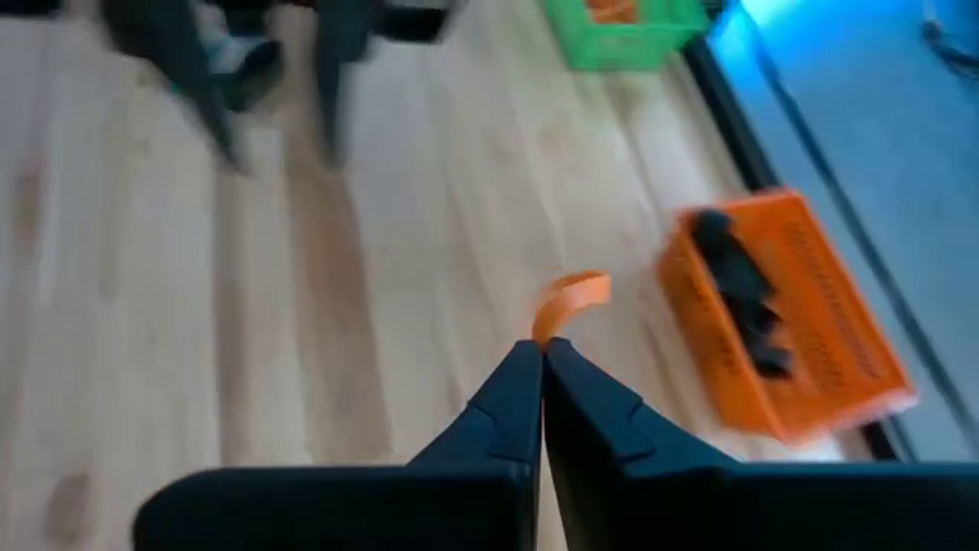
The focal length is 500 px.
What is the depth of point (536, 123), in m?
0.398
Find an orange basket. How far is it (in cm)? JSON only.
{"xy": [845, 387], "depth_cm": 33.6}
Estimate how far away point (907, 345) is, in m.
1.534
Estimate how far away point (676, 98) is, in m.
0.447
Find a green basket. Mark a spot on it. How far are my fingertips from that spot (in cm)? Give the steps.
Where the fingertips would meet: at (547, 360), depth ≈ 10.9 cm
Green basket: at (603, 46), depth ≈ 40.7 cm
Forward = object depth - fingertip depth = 40.7 - 10.9 = 29.8 cm
Right of the fingertips ≈ 7.5 cm
Down from the fingertips ≈ -20.7 cm
Distance = √(forward² + right² + down²) = √(29.8² + 7.5² + (-20.7)²) = 37.1 cm
